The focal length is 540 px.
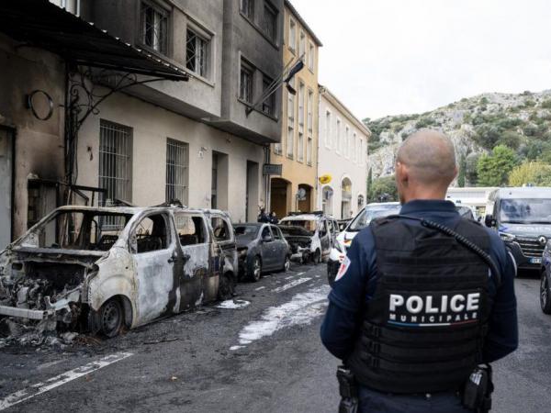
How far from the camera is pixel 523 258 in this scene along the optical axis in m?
14.3

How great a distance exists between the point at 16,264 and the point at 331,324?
6.19 m

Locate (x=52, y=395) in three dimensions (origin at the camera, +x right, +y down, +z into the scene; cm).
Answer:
(-198, 168, 478)

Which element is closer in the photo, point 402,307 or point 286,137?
point 402,307

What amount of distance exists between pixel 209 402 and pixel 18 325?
309 centimetres

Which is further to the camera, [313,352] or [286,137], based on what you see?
[286,137]

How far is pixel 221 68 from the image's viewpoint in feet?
56.9

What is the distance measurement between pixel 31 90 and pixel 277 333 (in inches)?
282

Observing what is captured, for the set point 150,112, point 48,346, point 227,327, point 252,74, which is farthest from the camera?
point 252,74

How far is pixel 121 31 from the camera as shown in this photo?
1221 centimetres

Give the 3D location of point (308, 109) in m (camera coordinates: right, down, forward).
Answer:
(1.74, -5.18, 29.10)

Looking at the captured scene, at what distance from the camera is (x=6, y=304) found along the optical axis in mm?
6654

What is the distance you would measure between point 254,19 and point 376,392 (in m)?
19.8

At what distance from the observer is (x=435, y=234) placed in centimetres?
213

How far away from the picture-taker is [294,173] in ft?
90.8

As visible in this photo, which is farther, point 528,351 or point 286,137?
point 286,137

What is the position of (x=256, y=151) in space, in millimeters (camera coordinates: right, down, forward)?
(-794, -2296, 22799)

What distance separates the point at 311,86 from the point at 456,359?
28359mm

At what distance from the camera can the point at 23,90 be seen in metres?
10.6

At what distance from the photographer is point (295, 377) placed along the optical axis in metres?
5.51

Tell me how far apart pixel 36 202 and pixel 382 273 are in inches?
415

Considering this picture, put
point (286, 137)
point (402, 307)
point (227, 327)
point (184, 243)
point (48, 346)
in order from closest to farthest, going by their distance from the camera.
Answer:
point (402, 307) → point (48, 346) → point (227, 327) → point (184, 243) → point (286, 137)

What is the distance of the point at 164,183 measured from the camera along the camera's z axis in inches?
619
